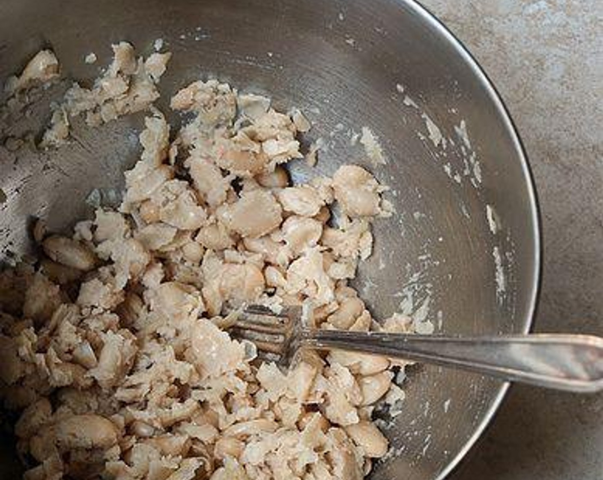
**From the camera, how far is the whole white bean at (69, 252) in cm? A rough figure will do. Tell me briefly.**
49 centimeters or so.

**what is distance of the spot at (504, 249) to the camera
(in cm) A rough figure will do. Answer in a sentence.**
Its depth is about 45 centimeters.

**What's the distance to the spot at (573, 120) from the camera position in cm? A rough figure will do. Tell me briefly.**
Depth: 54 centimeters.

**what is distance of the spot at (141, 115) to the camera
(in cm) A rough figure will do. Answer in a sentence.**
Its depth is about 50 centimeters.

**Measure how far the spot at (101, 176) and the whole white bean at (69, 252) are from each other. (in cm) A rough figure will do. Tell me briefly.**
Close to 3 centimeters.

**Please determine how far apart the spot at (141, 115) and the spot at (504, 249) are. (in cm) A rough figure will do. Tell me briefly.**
Straight line: 13 centimeters.

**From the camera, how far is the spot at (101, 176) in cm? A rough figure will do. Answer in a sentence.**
The depth is 51 centimeters.

